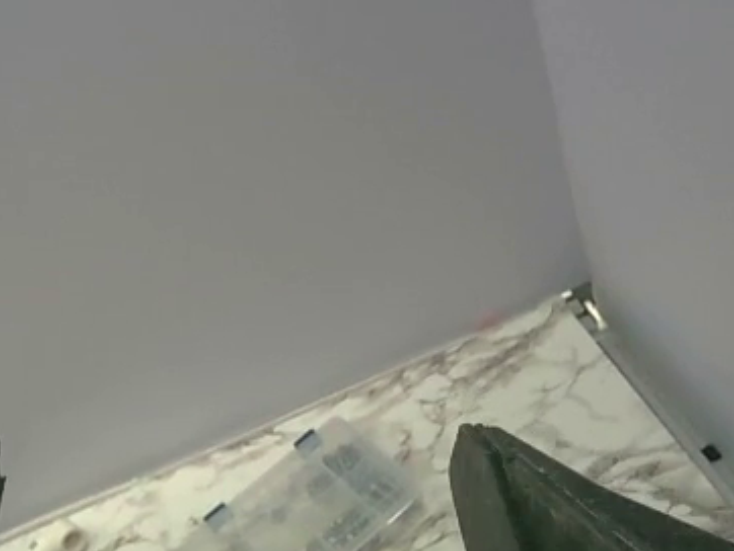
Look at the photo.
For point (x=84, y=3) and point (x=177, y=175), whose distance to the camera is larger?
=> point (x=177, y=175)
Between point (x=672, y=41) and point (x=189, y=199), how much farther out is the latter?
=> 18.3 cm
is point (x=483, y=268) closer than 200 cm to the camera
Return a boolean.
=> true
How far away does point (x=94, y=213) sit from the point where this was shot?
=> 71.5 cm
